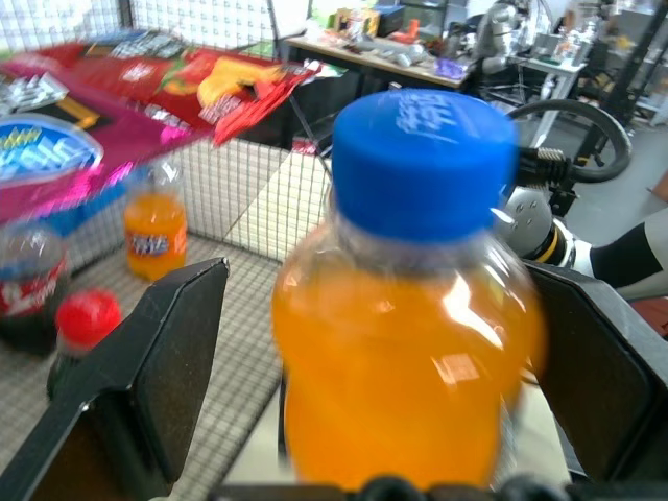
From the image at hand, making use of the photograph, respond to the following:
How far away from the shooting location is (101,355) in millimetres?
63

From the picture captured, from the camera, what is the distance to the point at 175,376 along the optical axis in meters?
0.07

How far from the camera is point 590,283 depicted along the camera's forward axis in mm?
77

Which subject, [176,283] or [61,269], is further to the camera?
[61,269]

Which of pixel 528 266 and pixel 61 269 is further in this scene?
pixel 61 269

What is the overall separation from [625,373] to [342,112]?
0.198 feet

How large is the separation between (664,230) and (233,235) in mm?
449

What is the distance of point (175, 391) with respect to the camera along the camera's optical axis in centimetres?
7.0

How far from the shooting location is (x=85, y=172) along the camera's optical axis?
0.569ft

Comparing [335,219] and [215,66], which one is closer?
[335,219]

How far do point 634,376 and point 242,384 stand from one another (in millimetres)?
353

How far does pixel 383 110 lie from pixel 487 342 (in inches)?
1.81

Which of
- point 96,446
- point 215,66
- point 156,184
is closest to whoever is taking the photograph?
point 96,446

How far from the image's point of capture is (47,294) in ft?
1.07

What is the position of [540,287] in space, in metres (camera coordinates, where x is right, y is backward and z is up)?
(0.043, -0.086, -0.007)

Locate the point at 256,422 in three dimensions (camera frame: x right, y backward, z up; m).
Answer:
(-0.066, -0.351, -0.146)

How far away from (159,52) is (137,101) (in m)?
0.07

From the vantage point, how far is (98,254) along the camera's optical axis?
472 mm

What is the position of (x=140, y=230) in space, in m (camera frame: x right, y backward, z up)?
(-0.193, -0.412, 0.022)

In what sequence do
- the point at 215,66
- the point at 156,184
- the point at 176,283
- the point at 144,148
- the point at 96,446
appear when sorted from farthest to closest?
1. the point at 156,184
2. the point at 215,66
3. the point at 144,148
4. the point at 176,283
5. the point at 96,446

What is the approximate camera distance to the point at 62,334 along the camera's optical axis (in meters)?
0.21

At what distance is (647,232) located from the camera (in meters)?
0.33

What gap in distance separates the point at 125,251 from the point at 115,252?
0.037 ft
